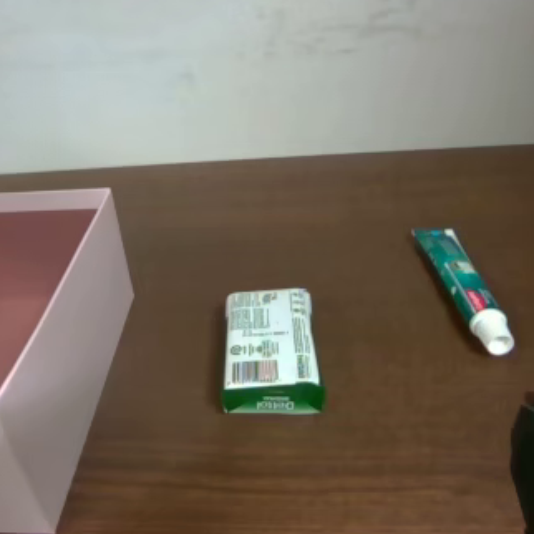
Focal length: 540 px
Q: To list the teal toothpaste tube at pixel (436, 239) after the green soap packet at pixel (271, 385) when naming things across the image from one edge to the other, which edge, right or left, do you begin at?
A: left
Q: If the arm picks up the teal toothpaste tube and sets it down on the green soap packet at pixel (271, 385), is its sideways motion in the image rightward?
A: no
